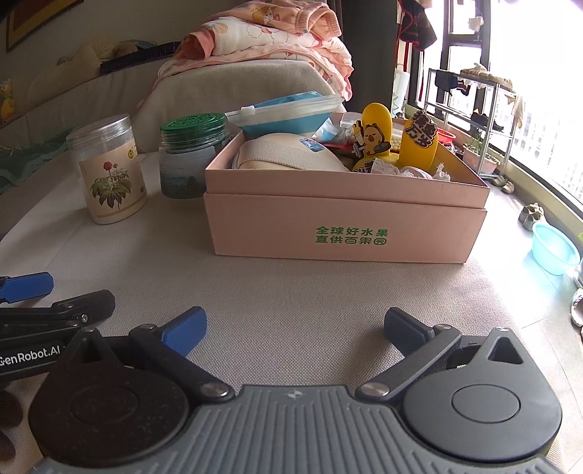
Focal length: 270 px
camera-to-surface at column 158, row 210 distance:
25 cm
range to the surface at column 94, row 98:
76 cm
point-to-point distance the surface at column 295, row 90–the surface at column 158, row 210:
24 cm
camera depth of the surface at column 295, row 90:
34 cm
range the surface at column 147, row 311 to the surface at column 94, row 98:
114 cm
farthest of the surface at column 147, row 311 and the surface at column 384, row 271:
The surface at column 384, row 271
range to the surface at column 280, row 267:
19 cm
